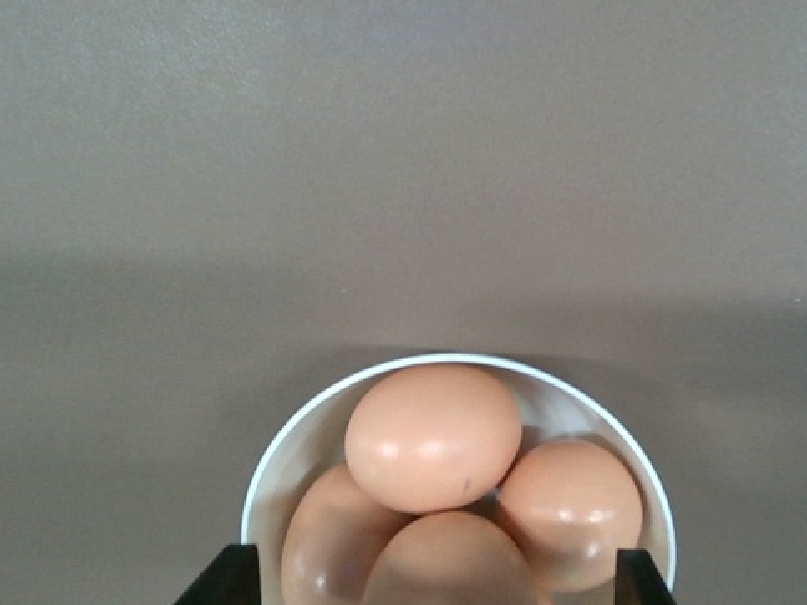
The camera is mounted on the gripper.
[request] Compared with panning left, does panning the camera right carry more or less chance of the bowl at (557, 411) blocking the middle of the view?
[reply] More.
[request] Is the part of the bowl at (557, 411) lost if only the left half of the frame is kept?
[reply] Yes.
